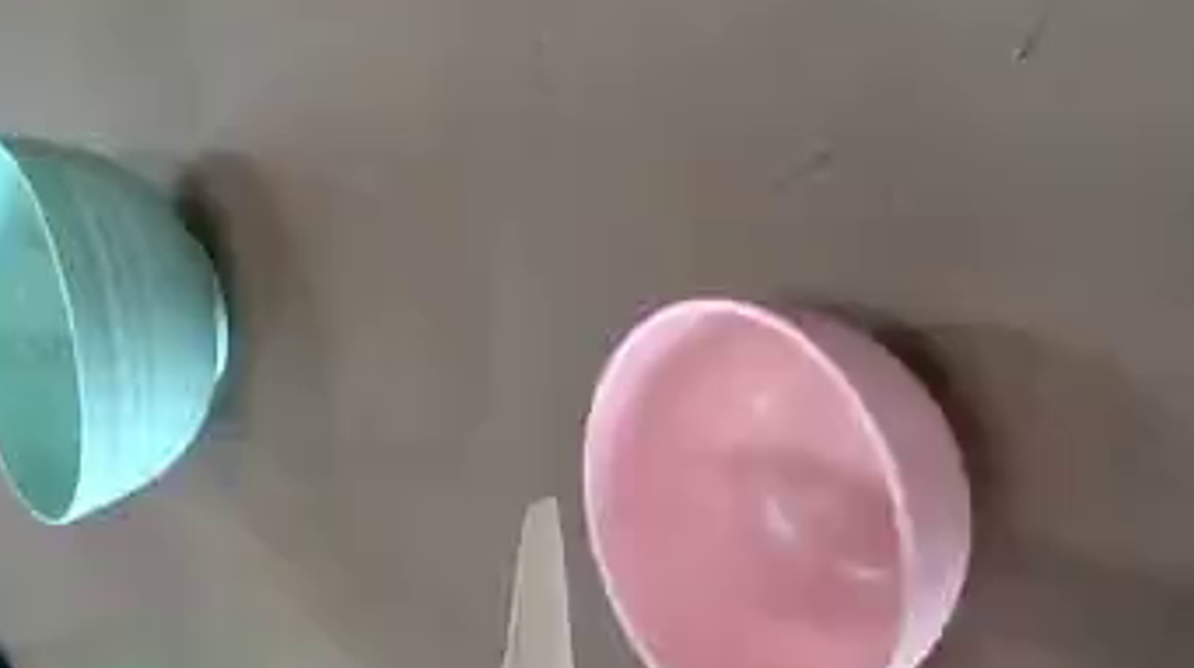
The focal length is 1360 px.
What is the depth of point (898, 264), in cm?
36.3
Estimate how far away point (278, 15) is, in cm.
59.7
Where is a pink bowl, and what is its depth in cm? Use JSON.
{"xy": [775, 477], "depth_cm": 40.1}
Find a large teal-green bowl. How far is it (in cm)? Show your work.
Pixel: (92, 306)
Edge pixels: (57, 146), (127, 496)
Apparent size = √((127 − 57)² + (496 − 146)²) = 357 px
Actual size ≈ 17.0 cm
Distance = focal length × actual size ÷ apparent size = 1360 × 17.0 ÷ 357 = 64.8 cm
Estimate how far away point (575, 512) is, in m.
0.502
